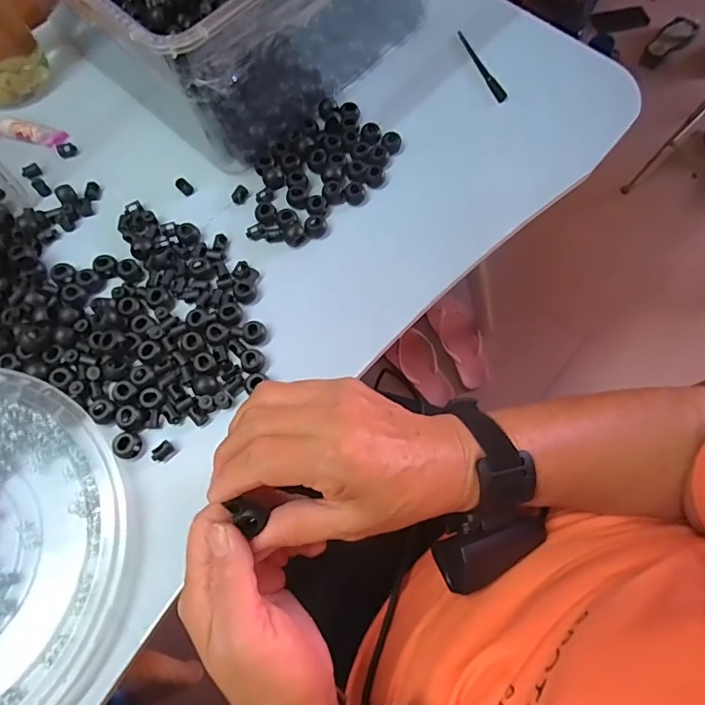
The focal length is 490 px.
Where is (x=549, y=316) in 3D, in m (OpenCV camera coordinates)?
(0.463, -0.084, 1.153)

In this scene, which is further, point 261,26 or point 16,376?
point 16,376

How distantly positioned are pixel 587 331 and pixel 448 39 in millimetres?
878

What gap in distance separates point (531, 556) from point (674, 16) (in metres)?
1.928

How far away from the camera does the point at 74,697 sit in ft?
0.898

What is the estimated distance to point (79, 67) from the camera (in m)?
0.453

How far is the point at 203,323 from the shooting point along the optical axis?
1.172ft

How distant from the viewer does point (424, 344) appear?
1.082 m

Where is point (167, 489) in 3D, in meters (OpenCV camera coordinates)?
(-0.123, 0.091, 0.328)

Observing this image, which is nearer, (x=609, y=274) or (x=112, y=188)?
(x=112, y=188)

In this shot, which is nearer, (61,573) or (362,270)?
(61,573)

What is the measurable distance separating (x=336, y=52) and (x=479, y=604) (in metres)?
0.444

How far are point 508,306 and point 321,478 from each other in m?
0.983

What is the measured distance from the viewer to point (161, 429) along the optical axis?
337 millimetres

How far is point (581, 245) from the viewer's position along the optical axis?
122.6 centimetres

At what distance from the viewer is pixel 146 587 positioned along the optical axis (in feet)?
1.001

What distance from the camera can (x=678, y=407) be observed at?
0.998 feet

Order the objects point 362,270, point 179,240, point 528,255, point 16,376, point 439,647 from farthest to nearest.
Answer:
point 528,255 → point 362,270 → point 179,240 → point 16,376 → point 439,647

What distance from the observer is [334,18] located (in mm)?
431

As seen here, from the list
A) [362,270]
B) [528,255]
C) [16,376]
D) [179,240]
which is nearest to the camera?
[16,376]

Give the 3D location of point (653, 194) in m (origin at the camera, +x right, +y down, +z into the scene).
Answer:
(0.752, -0.396, 1.229)

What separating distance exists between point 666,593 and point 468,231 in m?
0.426

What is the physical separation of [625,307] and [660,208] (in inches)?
10.23
